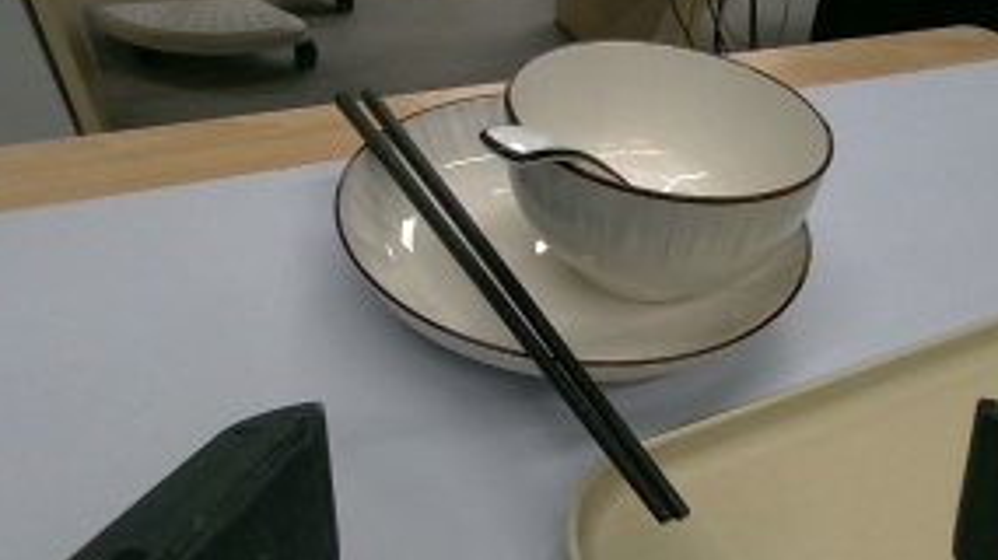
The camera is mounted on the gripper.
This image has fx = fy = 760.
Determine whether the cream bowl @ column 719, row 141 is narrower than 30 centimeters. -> yes
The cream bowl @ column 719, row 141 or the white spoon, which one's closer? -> The white spoon is closer to the camera.
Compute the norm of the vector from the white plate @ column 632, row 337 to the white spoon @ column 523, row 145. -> Around 9.1 centimeters.
